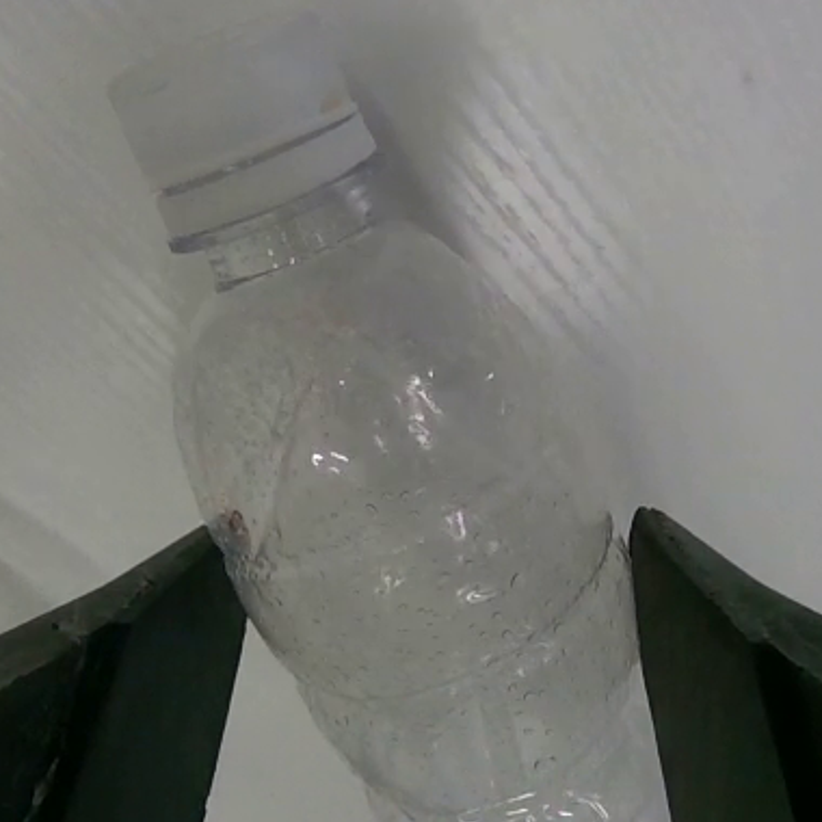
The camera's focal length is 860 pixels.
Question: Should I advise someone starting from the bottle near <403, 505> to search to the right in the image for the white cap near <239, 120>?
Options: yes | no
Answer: no

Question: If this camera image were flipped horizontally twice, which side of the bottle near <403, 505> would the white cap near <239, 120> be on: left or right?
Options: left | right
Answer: left

